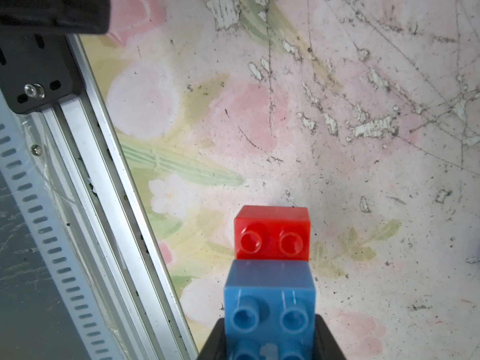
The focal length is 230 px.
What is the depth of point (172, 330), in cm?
25.8
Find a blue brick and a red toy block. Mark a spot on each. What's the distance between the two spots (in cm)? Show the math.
Blue brick: at (269, 288), depth ~ 7.9 cm
Red toy block: at (272, 229), depth ~ 9.6 cm
Gap in the image plane ~ 1.7 cm
Depth gap = 9.6 - 7.9 = 1.7 cm
Straight-line distance = sqrt(gap in the image plane**2 + depth gap**2) = sqrt(1.7**2 + 1.7**2) = 2.4 cm
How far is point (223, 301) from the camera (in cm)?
24.1
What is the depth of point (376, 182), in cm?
19.8
